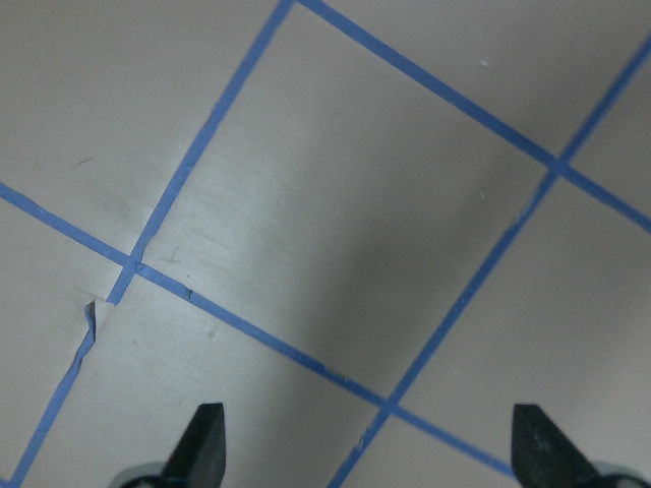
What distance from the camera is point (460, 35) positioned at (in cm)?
34.5

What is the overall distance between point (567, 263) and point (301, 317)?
21.6 cm

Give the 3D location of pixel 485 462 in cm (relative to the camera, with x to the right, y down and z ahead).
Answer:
(13.6, 18.7, 40.6)

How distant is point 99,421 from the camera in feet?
1.310

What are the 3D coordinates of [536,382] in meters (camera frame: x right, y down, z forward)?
(0.174, 0.114, 0.393)

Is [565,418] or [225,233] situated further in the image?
[565,418]

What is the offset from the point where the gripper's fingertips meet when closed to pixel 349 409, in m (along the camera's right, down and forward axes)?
(0.005, 0.080, 0.237)

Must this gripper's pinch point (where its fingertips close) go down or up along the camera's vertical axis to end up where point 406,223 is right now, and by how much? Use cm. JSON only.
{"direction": "up", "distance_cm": 7.5}

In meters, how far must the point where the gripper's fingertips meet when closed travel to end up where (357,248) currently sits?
0.220

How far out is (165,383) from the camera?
0.393 meters

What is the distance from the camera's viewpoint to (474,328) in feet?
1.262

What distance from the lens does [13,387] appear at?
0.394m

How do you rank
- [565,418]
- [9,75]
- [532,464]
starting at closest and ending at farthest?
[532,464], [9,75], [565,418]

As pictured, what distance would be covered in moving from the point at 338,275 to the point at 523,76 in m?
0.204

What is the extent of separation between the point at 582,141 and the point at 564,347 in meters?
0.165

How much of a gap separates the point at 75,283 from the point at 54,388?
0.095m

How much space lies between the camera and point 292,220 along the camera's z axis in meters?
0.369

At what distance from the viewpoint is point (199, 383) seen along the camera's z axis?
393 mm

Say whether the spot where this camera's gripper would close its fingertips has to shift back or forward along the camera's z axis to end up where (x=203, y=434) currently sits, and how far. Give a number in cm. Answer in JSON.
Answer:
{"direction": "back", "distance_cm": 3.4}

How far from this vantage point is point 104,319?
383mm

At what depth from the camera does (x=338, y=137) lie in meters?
0.358

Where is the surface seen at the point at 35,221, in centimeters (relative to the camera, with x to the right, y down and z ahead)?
(-23.0, -1.9, 36.9)

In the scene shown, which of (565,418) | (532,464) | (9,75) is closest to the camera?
(532,464)

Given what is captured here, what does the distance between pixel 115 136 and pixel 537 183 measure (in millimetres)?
325

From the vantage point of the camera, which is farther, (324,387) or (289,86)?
(324,387)

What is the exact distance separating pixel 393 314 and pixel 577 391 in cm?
17.0

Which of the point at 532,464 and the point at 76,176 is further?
the point at 76,176
